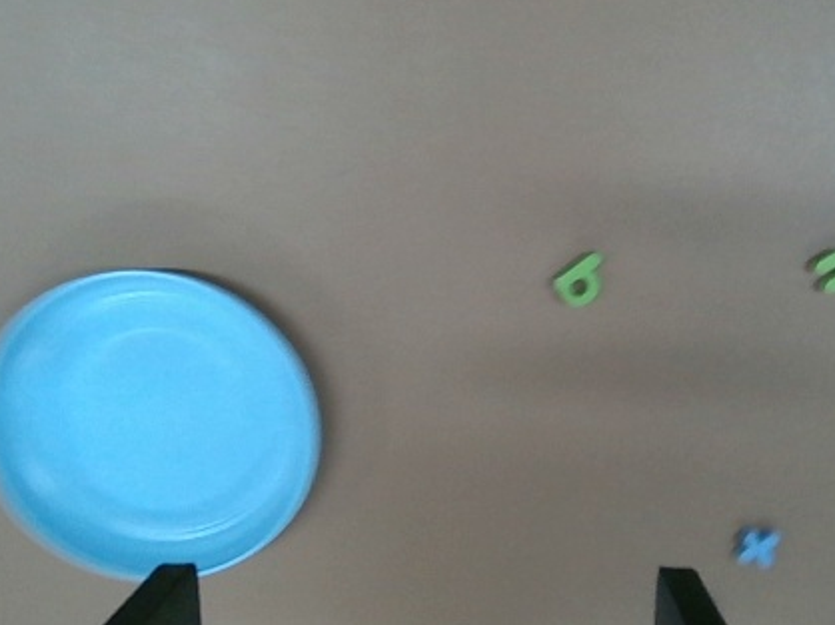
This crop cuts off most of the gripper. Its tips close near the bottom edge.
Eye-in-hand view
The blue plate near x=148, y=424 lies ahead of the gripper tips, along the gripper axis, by 13in.
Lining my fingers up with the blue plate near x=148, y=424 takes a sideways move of 8in to the left.
